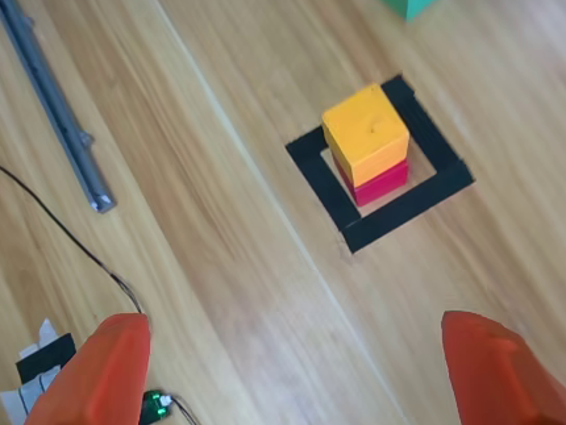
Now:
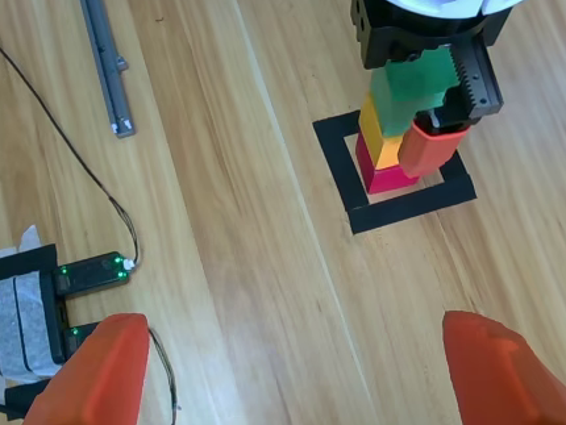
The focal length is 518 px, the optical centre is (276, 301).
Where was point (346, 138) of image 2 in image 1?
[323, 153]
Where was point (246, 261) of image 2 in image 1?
[251, 307]
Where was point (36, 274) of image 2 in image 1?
[57, 369]
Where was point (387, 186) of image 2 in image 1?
[376, 193]
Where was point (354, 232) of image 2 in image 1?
[353, 250]
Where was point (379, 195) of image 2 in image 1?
[370, 205]
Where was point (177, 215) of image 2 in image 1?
[174, 276]
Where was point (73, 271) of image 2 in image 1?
hidden
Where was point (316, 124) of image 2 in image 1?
[289, 147]
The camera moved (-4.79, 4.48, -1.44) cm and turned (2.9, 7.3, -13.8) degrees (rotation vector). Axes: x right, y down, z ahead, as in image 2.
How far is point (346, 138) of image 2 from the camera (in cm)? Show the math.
Same point in image 1: (323, 153)
Lens distortion: small
With the camera's turn undone = (323, 153) rotated by (-2.9, -7.3, 13.8) degrees = (287, 189)
Shift in x = 287 − 346 = -59 px
Pixels from centre = 287 − 276 = 11 px
Depth = (focal length × move right − pixels from centre × move ahead) ÷ shift = (518 × (-4.79) − 11 × (-1.44)) ÷ (-59) = (-2481.22 − (-15.84)) ÷ (-59) = -2465.38 ÷ (-59) = 41.8 cm
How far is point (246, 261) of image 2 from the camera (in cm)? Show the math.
Same point in image 1: (251, 307)
Lens distortion: small
With the camera's turn undone = (251, 307) rotated by (-2.9, -7.3, 13.8) degrees = (181, 319)
Shift in x = 181 − 246 = -65 px
Pixels from centre = 181 − 276 = -95 px
Depth = (focal length × move right − pixels from centre × move ahead) ÷ shift = (518 × (-4.79) − (-95) × (-1.44)) ÷ (-65) = (-2481.22 − 136.8) ÷ (-65) = -2618.02 ÷ (-65) = 40.3 cm
